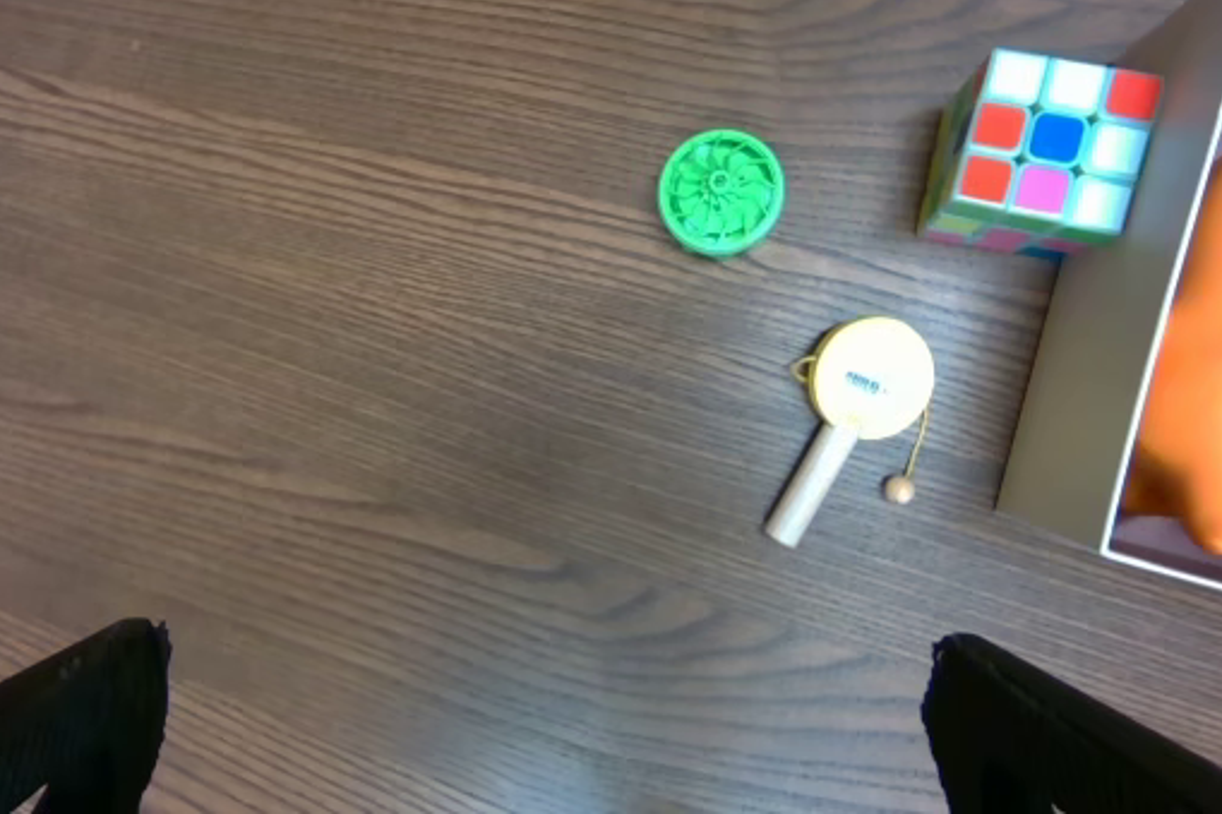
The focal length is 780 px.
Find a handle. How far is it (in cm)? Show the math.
Position in the image: (834, 440)
Opposite edges: (778, 539), (842, 429)
Span in pixels = √((842 - 778)² + (539 - 429)²) = 127 px
Actual span ≈ 5.2 cm
Distance = focal length × actual span / span in pixels = 780 × 5.2 / 127 = 31.9 cm
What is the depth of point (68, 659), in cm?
7.9
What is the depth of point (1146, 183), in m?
0.255
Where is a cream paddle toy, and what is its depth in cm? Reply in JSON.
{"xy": [867, 373], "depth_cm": 31.5}
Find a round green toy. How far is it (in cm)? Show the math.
Position in the image: (723, 176)
Opposite edges: (721, 130), (721, 255)
Span in pixels = 255 - 130 = 125 px
Actual span ≈ 5.2 cm
Distance = focal length × actual span / span in pixels = 780 × 5.2 / 125 = 32.4 cm
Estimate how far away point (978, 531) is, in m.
0.321
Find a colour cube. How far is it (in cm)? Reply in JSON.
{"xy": [1047, 118], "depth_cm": 26.8}
